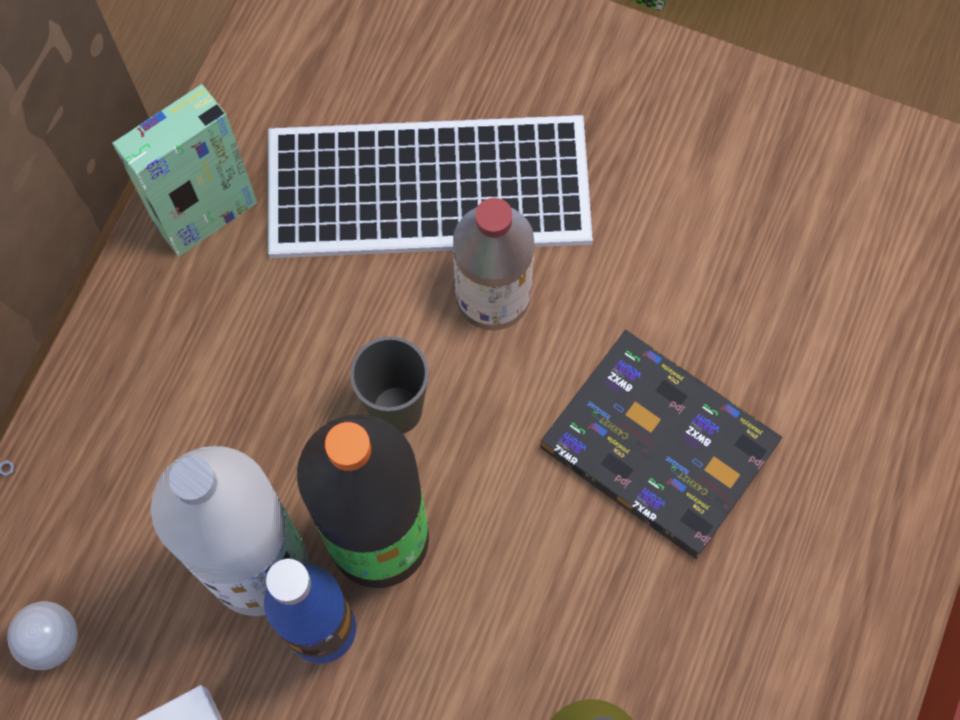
> Can you estimate how far the box seen at (660,443) is from the bottle seen at (493,265)? Tell me briefly.
Around 0.7 ft.
> Now find how far the spot at pixel (249,549) is from the keyboard seen at (422,183). Tell me briefly.
Around 1.5 ft.
> Estimate the distance from the camera to the box seen at (660,443). Tell me briefly.
Approximately 4.3 ft.
